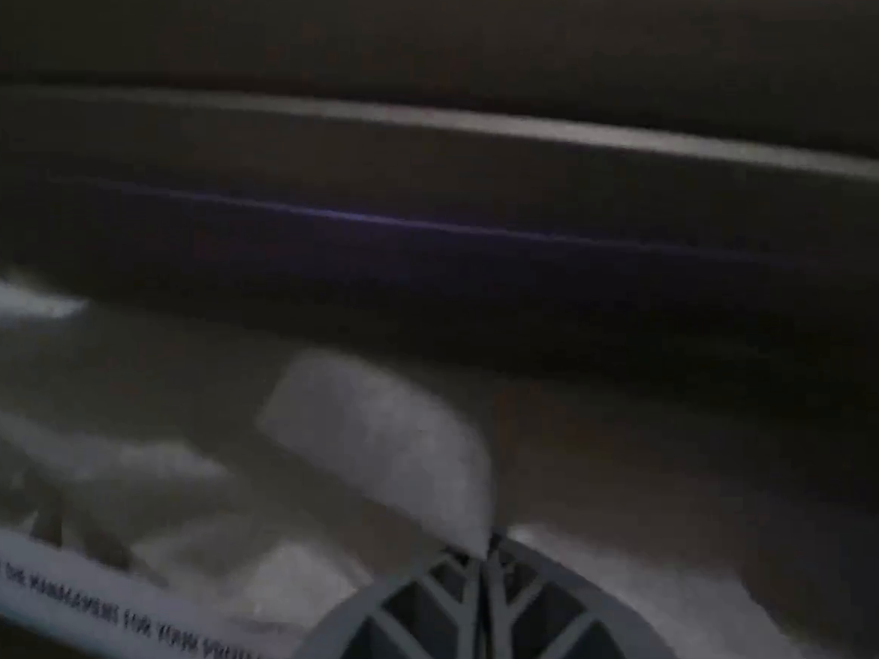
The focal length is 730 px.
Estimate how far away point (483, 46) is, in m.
0.086
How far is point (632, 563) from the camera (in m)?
0.130
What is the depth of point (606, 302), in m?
0.091
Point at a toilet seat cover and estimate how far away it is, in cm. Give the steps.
Location: (384, 434)
Endpoints: (278, 378), (494, 499)
Size in the image = sqrt((494 - 278)**2 + (499 - 378)**2) = 248 px
True size ~ 4.4 cm
Distance from the camera = focal length * true size / size in the image = 730 * 4.4 / 248 = 13.0 cm
